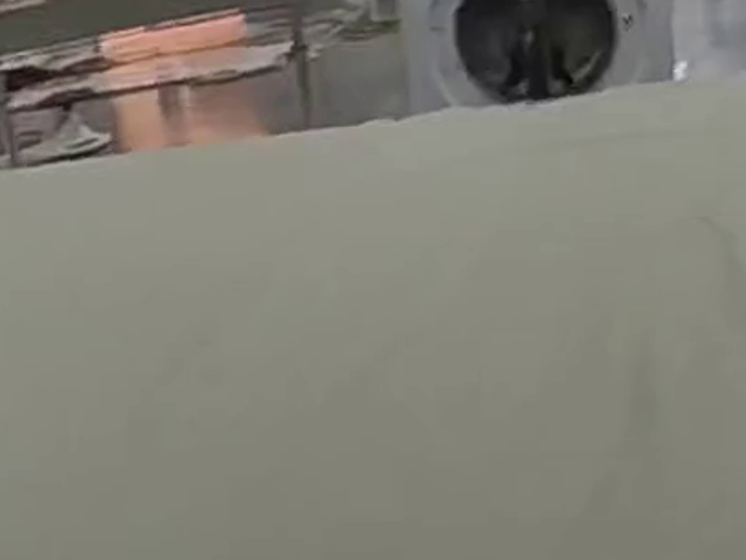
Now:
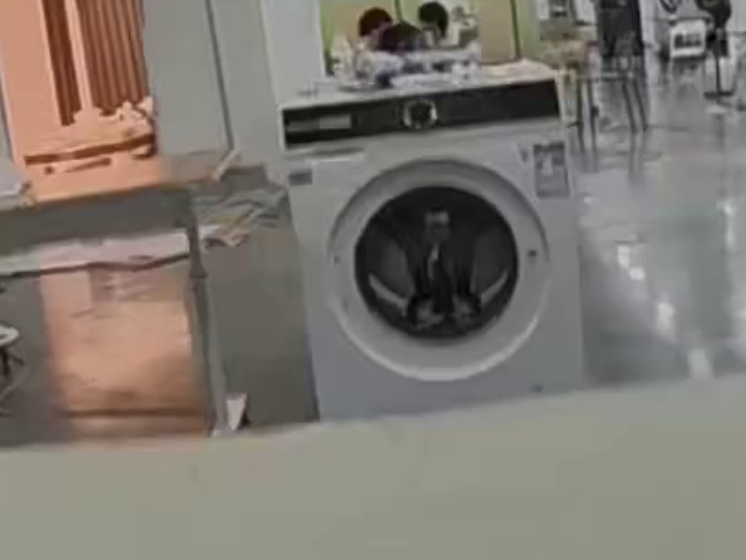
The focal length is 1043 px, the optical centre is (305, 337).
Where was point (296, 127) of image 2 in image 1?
out of view
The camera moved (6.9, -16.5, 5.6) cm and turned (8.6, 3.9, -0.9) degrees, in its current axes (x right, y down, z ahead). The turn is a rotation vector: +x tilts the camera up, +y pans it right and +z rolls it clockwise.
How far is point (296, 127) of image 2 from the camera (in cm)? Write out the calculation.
In image 1: out of view, so can't triangulate
Depth by eye ≈ 215.4 cm
